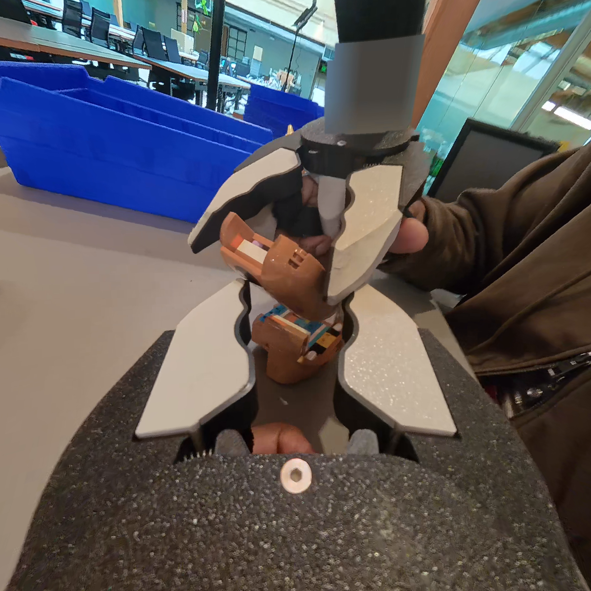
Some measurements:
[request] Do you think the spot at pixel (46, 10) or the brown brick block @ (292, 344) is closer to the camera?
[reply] The brown brick block @ (292, 344).
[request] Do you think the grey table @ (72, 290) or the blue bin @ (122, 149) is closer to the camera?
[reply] The grey table.
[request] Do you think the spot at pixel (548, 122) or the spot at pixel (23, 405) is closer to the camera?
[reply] The spot at pixel (23, 405).
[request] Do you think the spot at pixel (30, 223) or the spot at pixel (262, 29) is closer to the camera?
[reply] The spot at pixel (30, 223).
